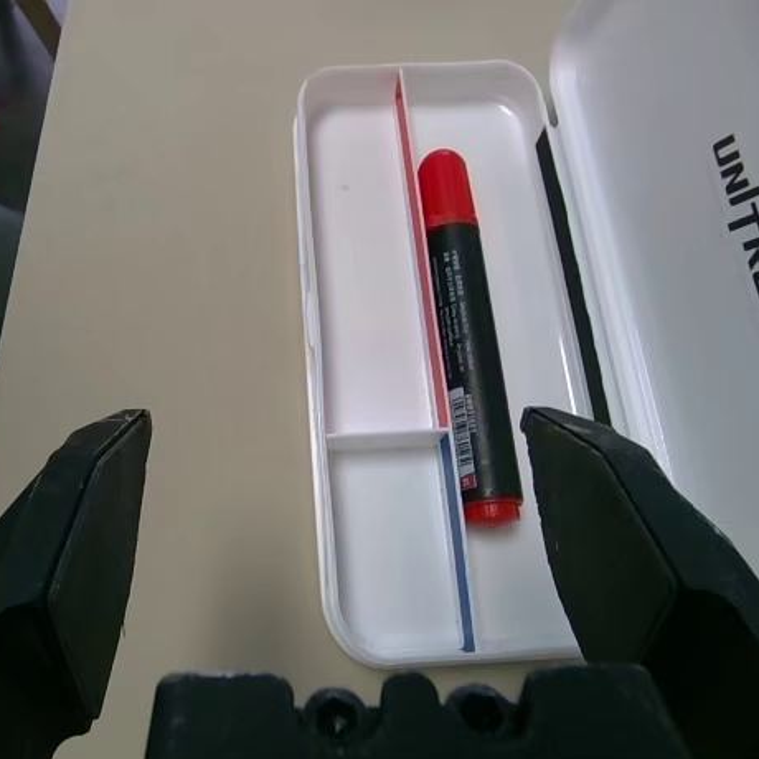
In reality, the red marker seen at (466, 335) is 0.7 in wide.
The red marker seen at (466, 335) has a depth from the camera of 7.6 in.
